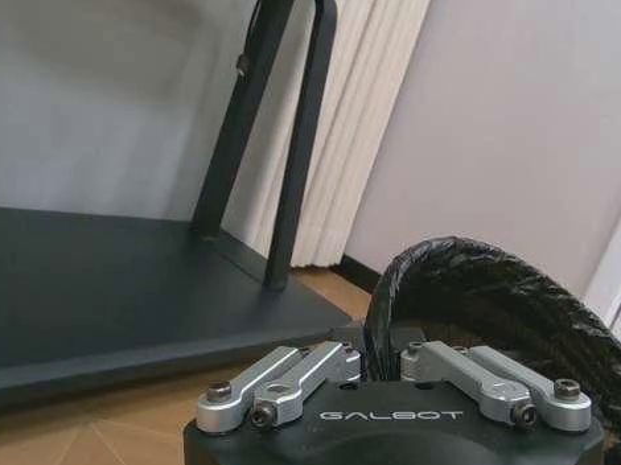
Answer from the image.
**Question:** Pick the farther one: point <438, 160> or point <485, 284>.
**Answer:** point <438, 160>

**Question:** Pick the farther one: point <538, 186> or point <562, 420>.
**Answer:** point <538, 186>

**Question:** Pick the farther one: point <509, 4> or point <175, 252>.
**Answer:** point <509, 4>

